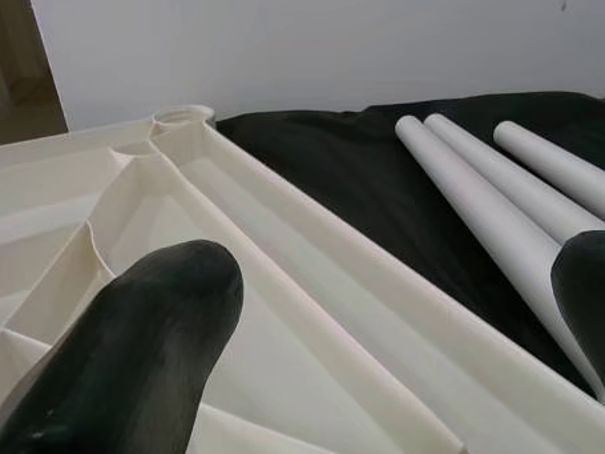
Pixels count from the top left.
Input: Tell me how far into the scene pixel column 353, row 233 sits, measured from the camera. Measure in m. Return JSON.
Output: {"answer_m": 0.308}
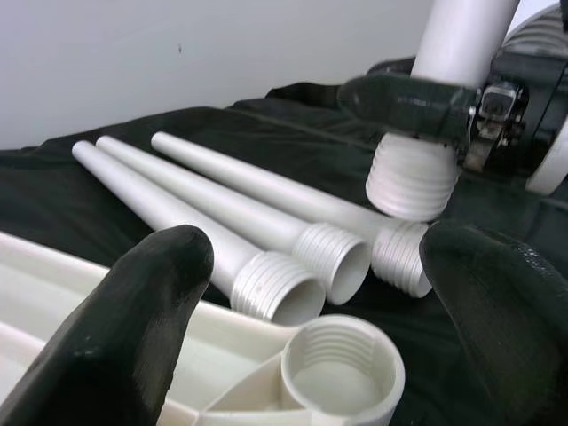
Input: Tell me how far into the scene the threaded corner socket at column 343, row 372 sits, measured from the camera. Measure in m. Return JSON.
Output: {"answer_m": 0.181}
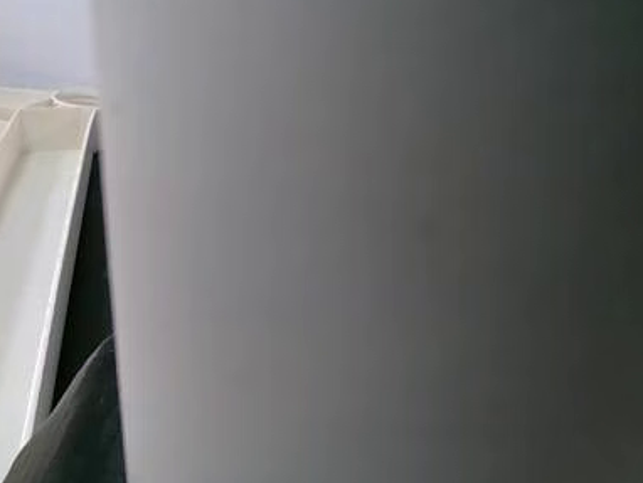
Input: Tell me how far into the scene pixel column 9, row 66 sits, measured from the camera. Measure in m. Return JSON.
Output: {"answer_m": 0.586}
